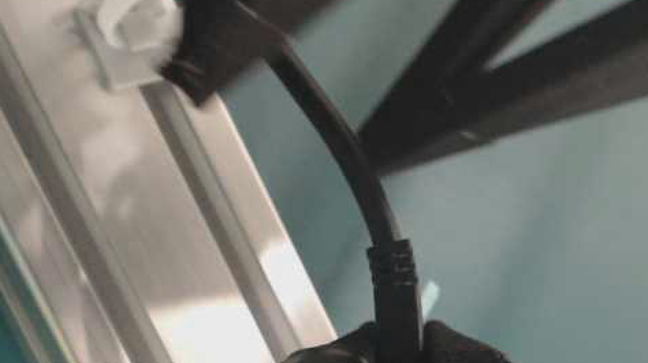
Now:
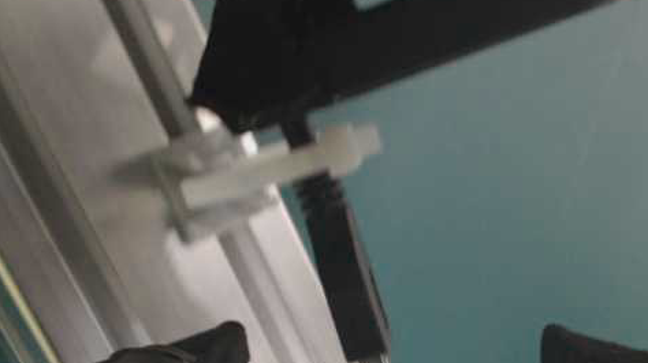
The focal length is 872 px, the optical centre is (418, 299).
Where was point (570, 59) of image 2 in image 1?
out of view
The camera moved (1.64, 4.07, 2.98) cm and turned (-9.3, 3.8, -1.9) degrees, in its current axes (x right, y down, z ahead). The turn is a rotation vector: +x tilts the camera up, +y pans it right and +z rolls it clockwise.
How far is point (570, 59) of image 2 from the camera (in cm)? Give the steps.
In image 1: out of view, so can't triangulate
Estimated depth ≈ 29.9 cm
